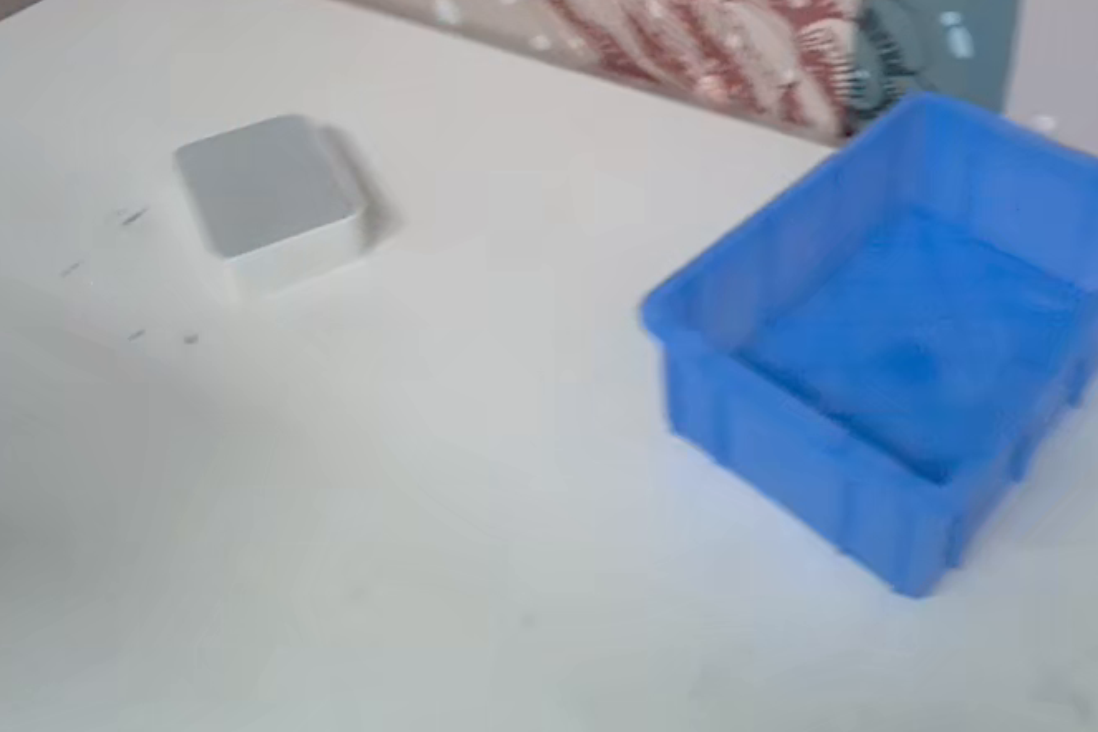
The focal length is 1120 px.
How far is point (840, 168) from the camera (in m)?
0.478
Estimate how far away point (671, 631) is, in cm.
37.4
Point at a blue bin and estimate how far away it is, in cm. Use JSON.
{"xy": [893, 323], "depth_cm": 48.2}
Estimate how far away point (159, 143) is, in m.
0.599
